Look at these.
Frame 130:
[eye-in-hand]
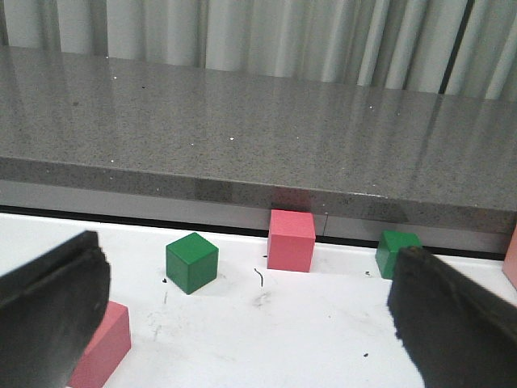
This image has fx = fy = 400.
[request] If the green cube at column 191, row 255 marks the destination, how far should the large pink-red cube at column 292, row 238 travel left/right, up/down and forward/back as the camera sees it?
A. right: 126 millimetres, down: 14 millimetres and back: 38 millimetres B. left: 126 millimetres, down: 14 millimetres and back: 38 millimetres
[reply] B
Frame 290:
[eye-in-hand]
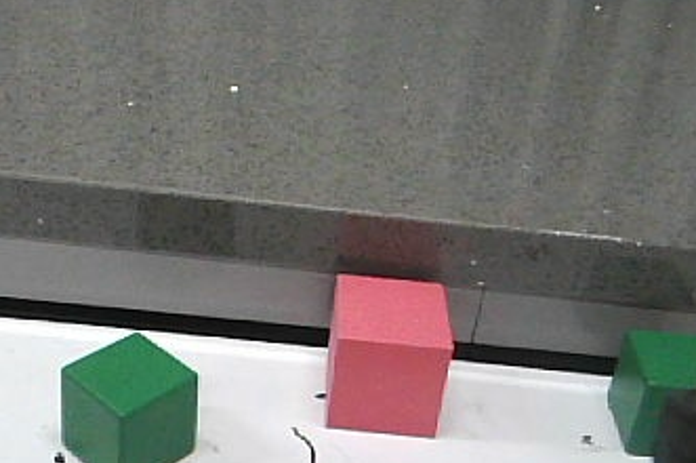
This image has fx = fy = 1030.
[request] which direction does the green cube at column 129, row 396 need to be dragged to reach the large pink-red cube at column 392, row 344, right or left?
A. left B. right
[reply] B
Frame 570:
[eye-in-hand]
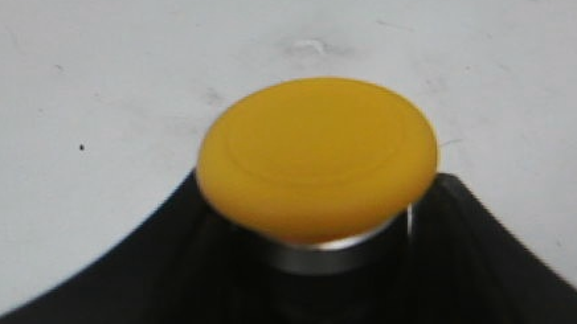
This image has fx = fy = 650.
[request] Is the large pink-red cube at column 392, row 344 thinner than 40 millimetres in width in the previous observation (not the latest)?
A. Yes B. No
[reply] B
